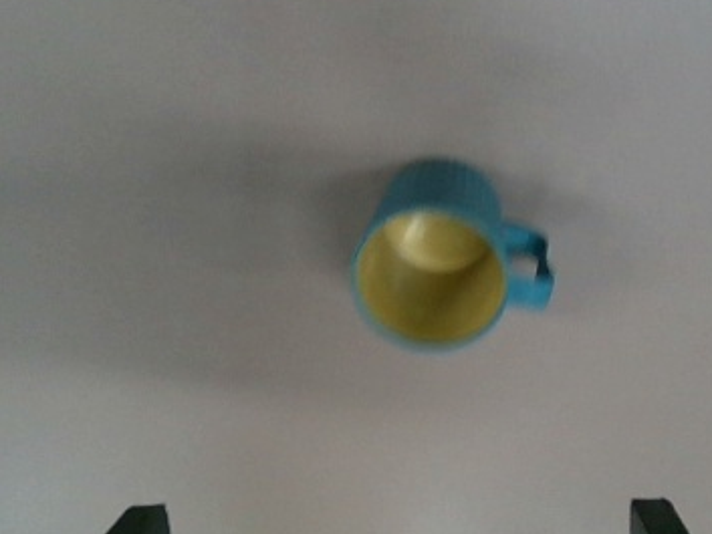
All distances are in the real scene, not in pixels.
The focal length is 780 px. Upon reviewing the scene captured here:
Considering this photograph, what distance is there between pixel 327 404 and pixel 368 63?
0.780ft

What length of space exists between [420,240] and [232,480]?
24.3cm

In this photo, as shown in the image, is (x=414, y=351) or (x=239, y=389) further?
(x=239, y=389)

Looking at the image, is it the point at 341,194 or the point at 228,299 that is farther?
the point at 228,299

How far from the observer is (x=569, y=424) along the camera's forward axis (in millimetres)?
525

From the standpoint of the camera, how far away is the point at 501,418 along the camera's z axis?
1.748 ft

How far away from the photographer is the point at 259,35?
455mm

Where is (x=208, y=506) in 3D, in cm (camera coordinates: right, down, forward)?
(-10.9, 18.0, 61.1)

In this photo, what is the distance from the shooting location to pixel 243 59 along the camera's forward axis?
18.23 inches

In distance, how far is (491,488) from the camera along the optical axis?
559 millimetres

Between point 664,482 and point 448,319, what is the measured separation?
0.711 ft

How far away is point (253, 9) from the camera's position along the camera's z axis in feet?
1.475

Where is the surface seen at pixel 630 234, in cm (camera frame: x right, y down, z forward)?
(16.8, -2.0, 46.2)

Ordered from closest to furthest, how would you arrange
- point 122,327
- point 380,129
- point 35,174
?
point 380,129, point 35,174, point 122,327

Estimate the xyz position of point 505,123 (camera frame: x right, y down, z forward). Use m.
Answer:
(0.088, -0.084, 0.449)

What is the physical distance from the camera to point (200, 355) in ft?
1.822

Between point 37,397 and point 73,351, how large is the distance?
5.3 centimetres

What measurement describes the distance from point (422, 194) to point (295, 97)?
0.104 meters

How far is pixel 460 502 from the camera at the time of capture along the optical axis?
569mm

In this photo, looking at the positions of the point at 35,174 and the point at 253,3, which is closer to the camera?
the point at 253,3

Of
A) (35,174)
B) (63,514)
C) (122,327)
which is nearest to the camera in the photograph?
(35,174)

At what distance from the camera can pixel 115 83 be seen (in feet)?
1.588

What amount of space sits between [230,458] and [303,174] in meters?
0.229
